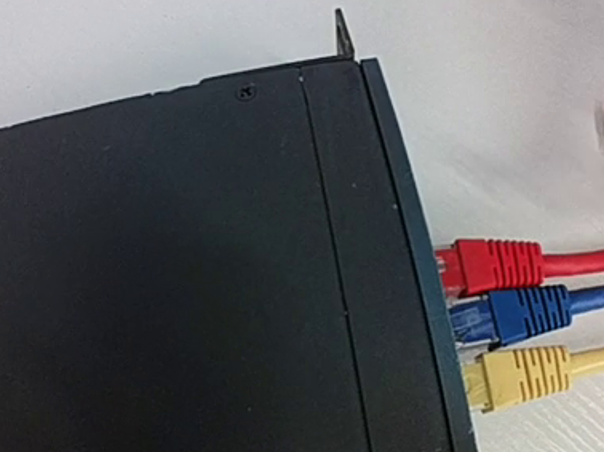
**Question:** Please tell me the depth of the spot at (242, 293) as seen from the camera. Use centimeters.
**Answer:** 11.2 cm

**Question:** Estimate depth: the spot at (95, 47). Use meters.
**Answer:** 0.205 m

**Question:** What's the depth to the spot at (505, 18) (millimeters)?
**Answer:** 197 mm

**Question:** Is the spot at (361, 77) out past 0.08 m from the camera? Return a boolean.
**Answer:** True

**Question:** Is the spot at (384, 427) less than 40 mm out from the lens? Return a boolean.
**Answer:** False

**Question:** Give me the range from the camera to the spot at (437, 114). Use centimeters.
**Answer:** 17.9 cm

